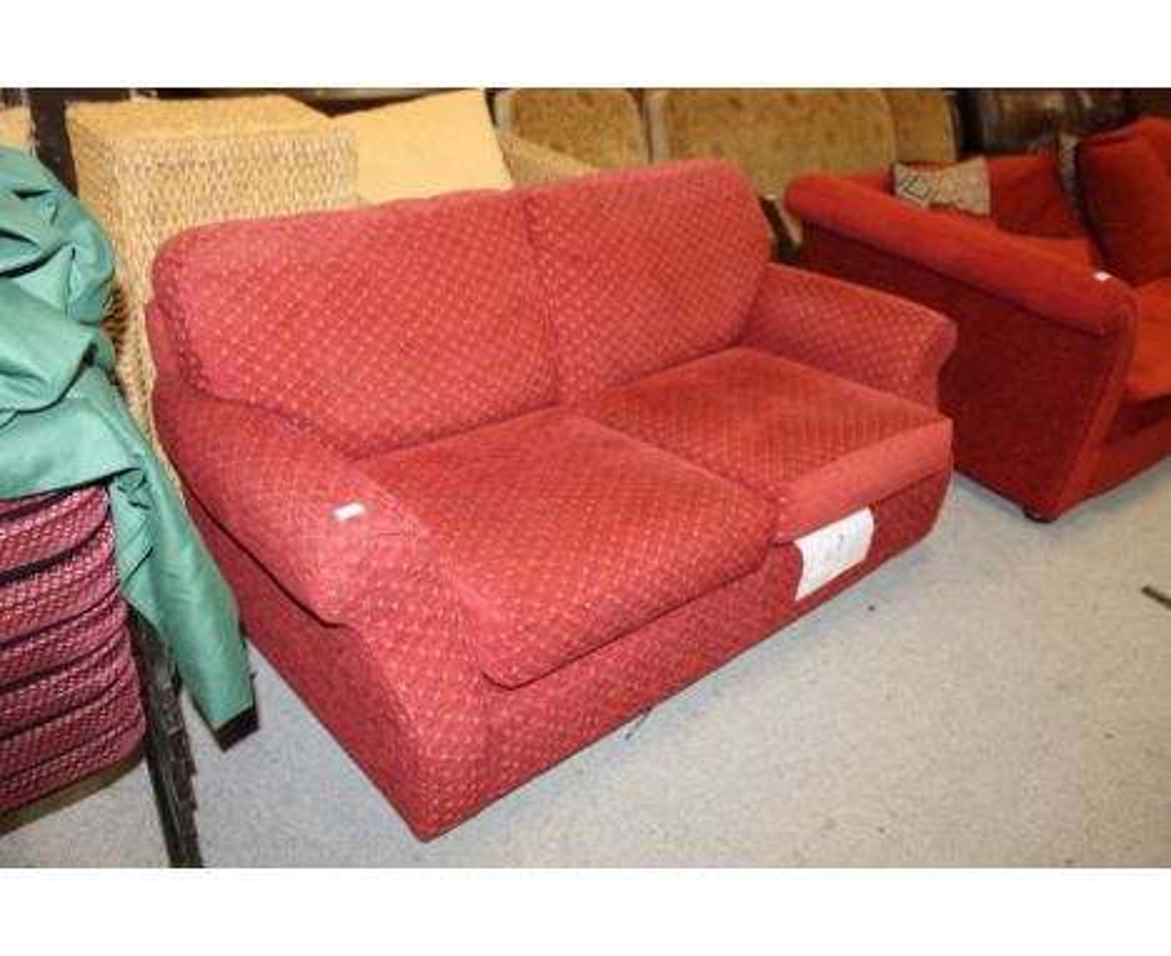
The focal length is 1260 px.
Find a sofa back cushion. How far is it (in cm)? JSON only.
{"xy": [366, 319], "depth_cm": 217.9}
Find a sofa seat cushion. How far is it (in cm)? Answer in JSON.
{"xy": [569, 536], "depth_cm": 204.5}
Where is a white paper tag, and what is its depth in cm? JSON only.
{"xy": [834, 549], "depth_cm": 239.3}
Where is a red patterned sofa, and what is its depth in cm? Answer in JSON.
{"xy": [531, 456], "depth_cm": 227.4}
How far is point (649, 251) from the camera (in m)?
2.573
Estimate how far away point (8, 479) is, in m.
1.552
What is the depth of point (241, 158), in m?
2.327
